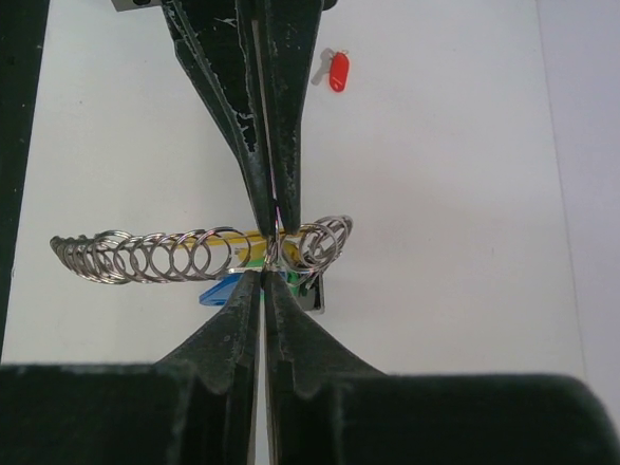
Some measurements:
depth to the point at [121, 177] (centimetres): 34.5
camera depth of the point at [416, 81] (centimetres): 57.1
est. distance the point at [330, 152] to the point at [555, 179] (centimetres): 41.3
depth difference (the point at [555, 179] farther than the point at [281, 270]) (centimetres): 54.7
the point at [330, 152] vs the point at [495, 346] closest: point at [330, 152]
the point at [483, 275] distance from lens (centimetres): 57.3
